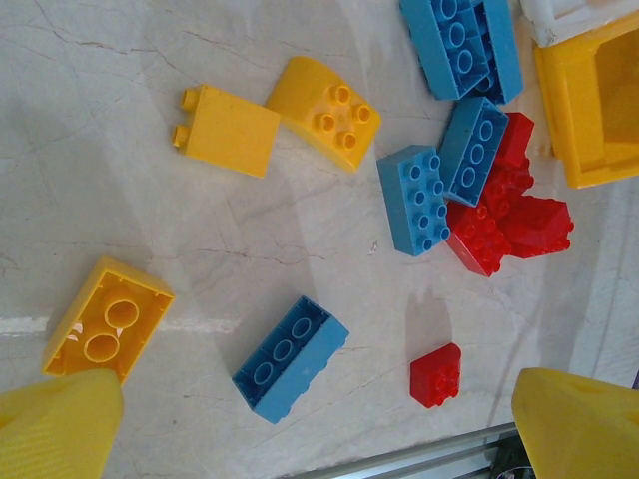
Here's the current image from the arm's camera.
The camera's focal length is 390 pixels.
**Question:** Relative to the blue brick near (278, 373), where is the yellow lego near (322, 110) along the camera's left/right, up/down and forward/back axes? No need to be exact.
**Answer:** Right: 24 millimetres, then up: 137 millimetres, then back: 24 millimetres

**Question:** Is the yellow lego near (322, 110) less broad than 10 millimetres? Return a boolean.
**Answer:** False

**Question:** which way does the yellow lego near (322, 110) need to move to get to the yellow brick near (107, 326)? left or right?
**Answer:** Left

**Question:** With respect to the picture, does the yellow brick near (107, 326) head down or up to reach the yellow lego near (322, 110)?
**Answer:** Up

